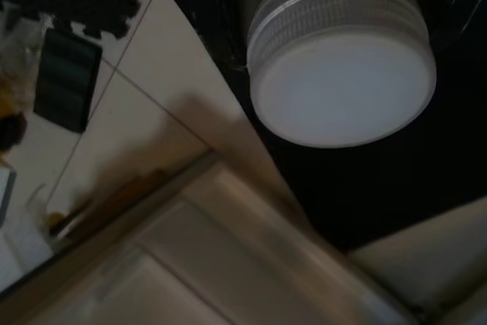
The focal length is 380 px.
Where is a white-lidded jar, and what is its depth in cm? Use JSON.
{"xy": [342, 64], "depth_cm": 6.2}
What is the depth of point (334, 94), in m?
0.067
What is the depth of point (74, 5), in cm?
69.6
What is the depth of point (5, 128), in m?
0.845
